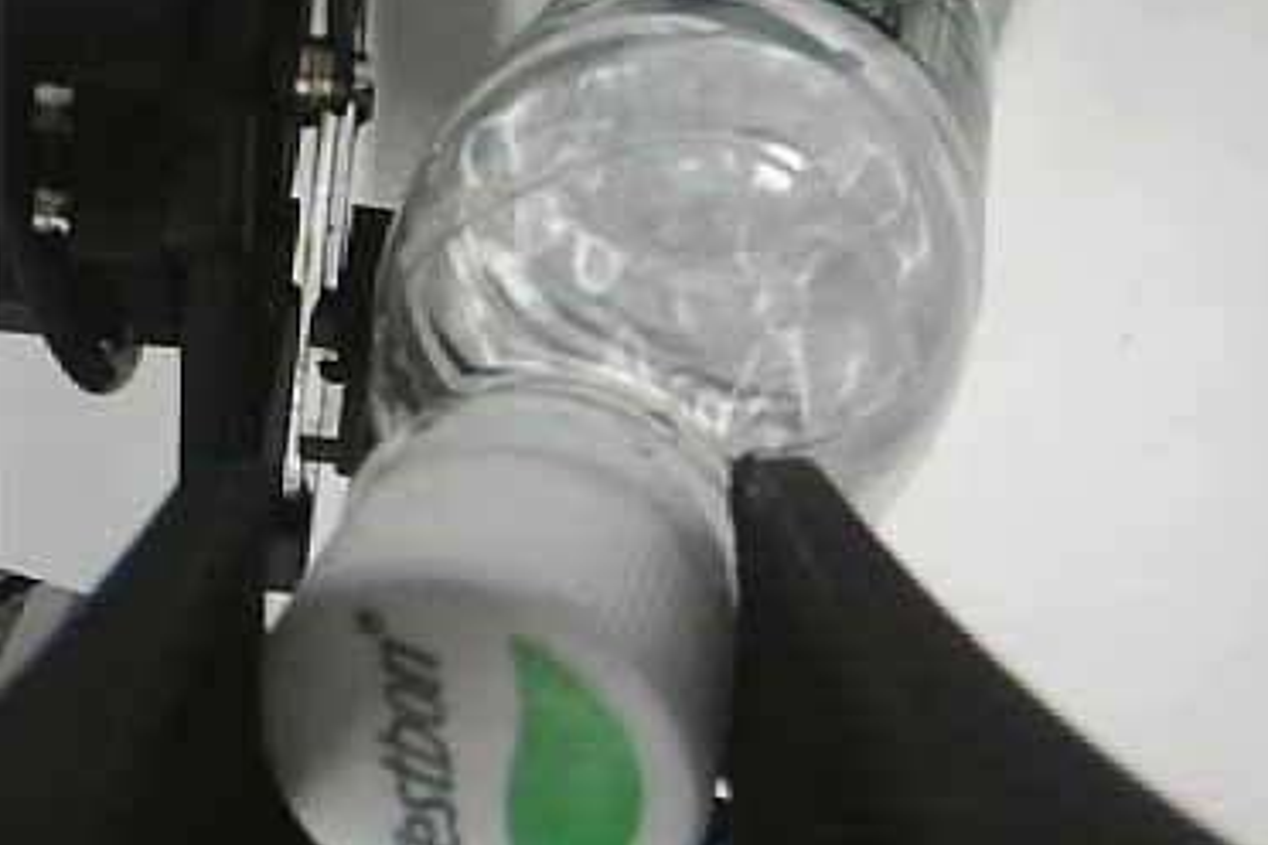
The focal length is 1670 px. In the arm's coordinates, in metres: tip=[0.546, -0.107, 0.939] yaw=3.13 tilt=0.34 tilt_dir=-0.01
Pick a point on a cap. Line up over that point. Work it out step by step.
Cap: pixel (499, 734)
Where the gripper would land: (507, 592)
Error right in the image ≈ 0.004 m
Error up in the image ≈ 0.000 m
Image right, in the arm's axes = (cos(yaw), sin(yaw)) = (cos(3.13), sin(3.13)) = (-1.000, 0.012)
Image up, in the arm's axes = (-sin(yaw), cos(yaw)) = (-0.012, -1.000)
Move = error right × image right + error up × image up = 0.004 × (-1.000, 0.012) + 0.000 × (-0.012, -1.000) = (-0.004, 0.000) m
Target = tip + move = (0.546, -0.107) + (-0.004, 0.000) = (0.542, -0.107) m
Distance to move = √((-0.004)² + 0.000²) = 0.004 m
Lined up before moving (within 0.02 m)? 0.004 < 0.02, so yes
